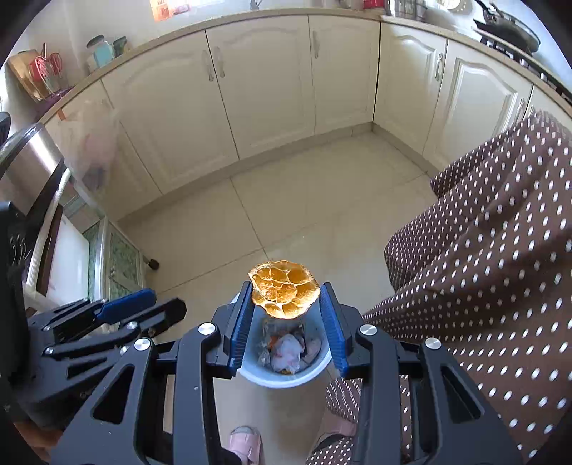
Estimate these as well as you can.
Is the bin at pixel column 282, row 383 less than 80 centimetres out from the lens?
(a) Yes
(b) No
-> a
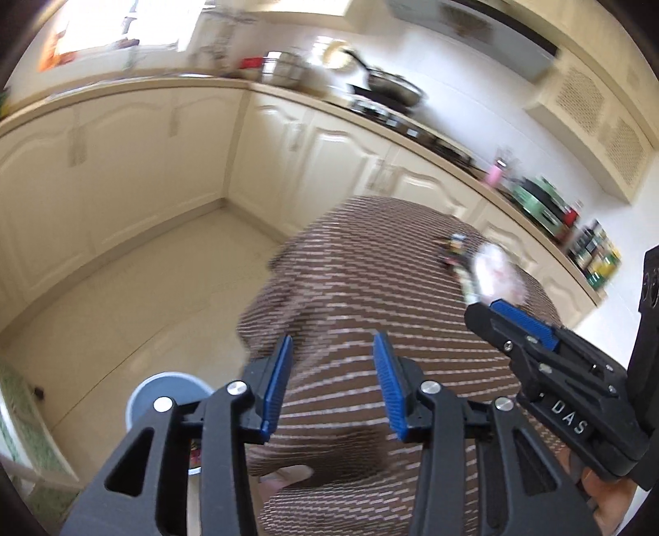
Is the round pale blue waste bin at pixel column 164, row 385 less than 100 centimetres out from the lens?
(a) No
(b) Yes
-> b
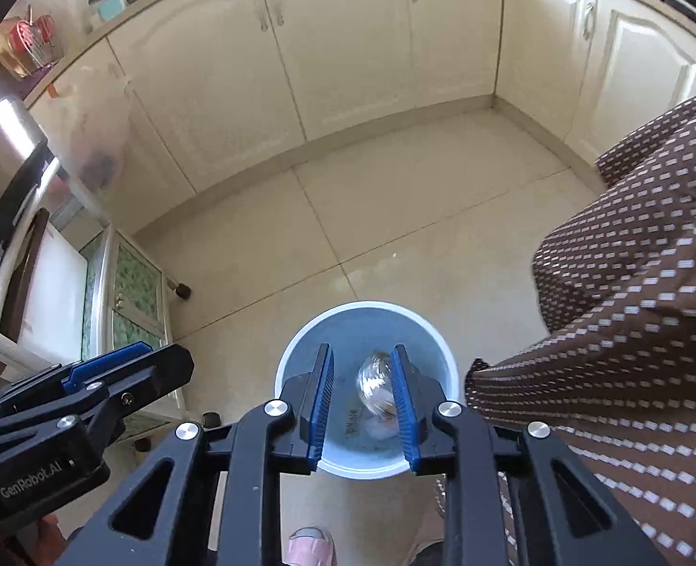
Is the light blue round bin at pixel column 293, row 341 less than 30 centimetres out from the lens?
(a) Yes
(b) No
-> b
